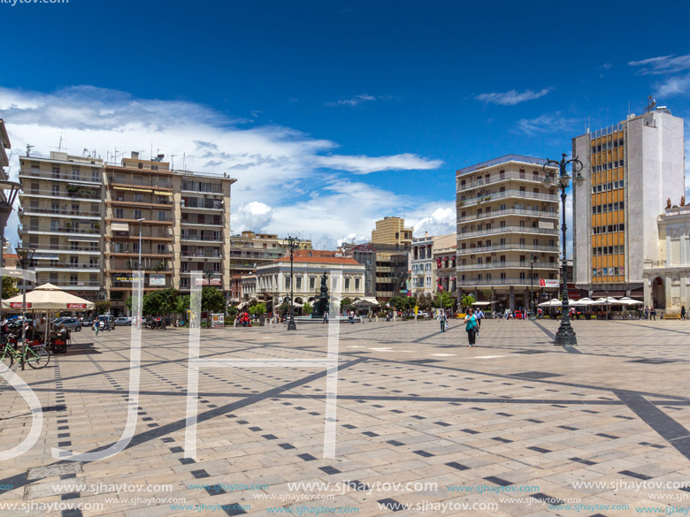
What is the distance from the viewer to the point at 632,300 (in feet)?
181

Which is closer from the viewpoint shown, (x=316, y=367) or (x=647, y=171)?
(x=316, y=367)

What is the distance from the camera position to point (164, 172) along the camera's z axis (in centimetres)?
6895

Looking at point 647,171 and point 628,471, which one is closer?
point 628,471

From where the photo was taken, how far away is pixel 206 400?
421 inches

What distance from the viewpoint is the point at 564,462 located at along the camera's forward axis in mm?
6396

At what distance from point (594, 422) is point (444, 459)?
304 cm

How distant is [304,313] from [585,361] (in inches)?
2168

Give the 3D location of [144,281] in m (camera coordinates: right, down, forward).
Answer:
(-23.30, 2.68, 66.05)

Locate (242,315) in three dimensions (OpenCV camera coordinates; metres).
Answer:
(-8.50, 4.79, 47.29)

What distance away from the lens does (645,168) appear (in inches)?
2403

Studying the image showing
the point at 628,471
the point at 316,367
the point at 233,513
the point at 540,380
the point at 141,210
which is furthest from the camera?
the point at 141,210

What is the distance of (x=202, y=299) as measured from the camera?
46.8 metres

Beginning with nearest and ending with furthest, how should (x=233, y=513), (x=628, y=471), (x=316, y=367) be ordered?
(x=233, y=513) < (x=628, y=471) < (x=316, y=367)

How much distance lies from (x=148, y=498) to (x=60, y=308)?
16.6 meters

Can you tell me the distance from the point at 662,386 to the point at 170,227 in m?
64.1

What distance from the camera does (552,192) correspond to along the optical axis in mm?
73995

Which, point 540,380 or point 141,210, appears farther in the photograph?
point 141,210

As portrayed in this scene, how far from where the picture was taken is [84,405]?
10.4m

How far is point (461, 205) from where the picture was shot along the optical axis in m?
78.0

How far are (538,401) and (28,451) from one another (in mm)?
8011

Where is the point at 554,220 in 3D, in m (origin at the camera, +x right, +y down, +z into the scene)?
(26.91, -4.89, 73.07)

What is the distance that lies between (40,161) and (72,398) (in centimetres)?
6127
